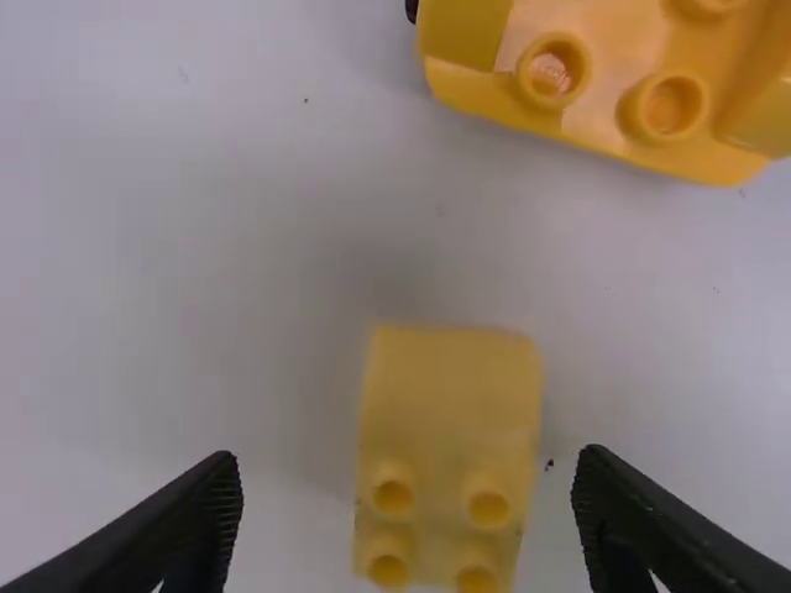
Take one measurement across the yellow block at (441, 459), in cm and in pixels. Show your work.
Physical size ≈ 3.2 cm
Edge pixels: (356, 455), (535, 465)
Size in pixels = √((535 − 356)² + (465 − 455)²) = 179 px
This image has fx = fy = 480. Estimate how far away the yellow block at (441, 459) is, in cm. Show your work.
Depth = focal length × physical size ÷ size in pixels = 480 × 3.2 ÷ 179 = 8.6 cm
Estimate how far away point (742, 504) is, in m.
0.106
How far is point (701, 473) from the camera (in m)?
0.104
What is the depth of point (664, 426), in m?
0.102
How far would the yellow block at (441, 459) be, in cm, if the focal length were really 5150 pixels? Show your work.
Depth = focal length × physical size ÷ size in pixels = 5150 × 3.2 ÷ 179 = 92.1 cm
